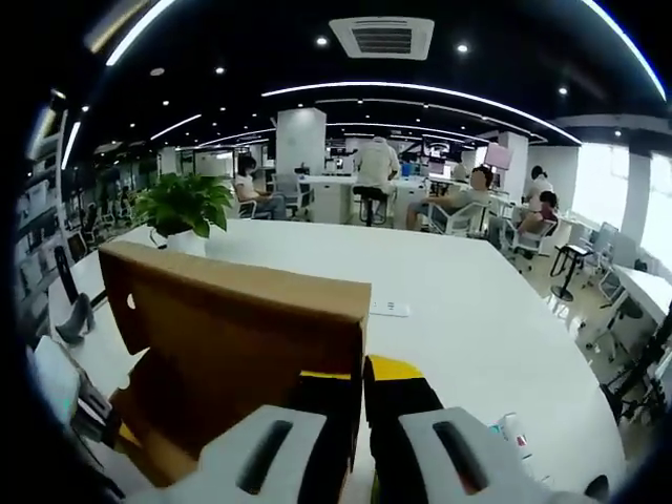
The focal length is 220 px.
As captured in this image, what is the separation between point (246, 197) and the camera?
2.559 meters

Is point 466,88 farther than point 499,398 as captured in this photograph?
Yes

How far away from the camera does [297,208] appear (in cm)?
318.5

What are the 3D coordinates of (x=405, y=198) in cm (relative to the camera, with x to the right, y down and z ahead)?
(71.1, -77.9, 288.0)

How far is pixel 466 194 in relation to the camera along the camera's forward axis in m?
2.027

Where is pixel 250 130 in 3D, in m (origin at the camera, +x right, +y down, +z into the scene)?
(-2.905, -3.555, 5.037)

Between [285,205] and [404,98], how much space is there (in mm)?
3722

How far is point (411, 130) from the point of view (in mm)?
5028

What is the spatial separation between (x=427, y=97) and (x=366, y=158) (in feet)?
10.103

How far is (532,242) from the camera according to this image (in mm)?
2113

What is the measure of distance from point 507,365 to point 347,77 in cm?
438.2

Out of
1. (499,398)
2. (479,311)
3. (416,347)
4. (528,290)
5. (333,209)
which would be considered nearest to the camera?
(499,398)

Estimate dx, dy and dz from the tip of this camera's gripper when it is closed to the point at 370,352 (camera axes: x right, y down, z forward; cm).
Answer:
(1.8, 11.2, 23.3)

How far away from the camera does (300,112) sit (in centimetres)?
457.1

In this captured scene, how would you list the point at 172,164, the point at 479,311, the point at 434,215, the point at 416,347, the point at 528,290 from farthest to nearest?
the point at 172,164 > the point at 434,215 > the point at 528,290 > the point at 479,311 > the point at 416,347

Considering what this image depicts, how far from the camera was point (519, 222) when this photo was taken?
7.403 ft

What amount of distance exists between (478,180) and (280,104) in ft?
15.892

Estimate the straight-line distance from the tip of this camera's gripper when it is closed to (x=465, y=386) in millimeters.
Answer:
273

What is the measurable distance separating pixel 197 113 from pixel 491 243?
6581 mm

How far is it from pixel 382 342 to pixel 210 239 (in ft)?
2.726

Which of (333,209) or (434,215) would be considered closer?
(434,215)

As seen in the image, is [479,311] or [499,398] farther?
[479,311]

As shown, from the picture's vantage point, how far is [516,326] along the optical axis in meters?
0.397

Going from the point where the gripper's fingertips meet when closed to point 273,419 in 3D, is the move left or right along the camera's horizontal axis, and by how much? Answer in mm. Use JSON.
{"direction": "left", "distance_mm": 37}

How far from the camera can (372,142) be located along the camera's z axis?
2.345m

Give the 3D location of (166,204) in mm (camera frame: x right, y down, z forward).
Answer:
(-532, -149, 450)

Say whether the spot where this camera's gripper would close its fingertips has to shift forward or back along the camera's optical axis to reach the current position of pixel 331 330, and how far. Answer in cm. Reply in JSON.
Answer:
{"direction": "back", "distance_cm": 3.2}
